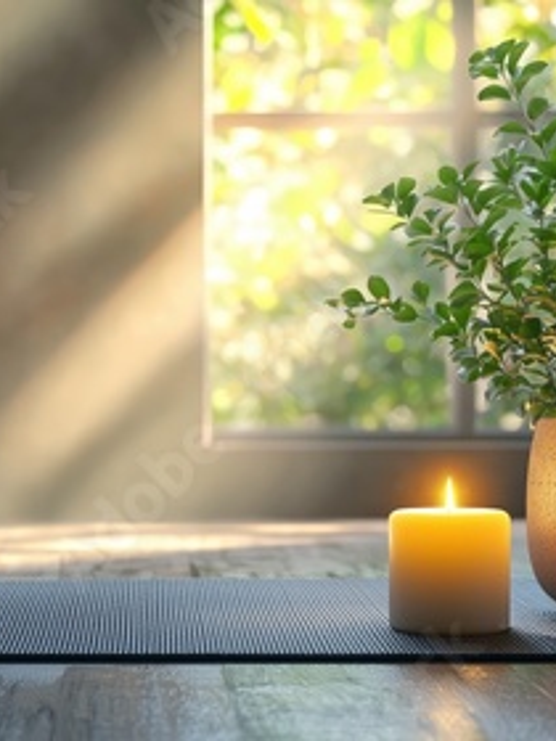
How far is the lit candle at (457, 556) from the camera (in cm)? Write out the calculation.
Opposite edges: (450, 476), (450, 635)
Real size ≈ 16.6 cm
Size in the image = 635 - 476 = 159 px
Focal length ≈ 1940 px
Distance = focal length * real size / size in the image = 1940 * 16.6 / 159 = 202.5 cm
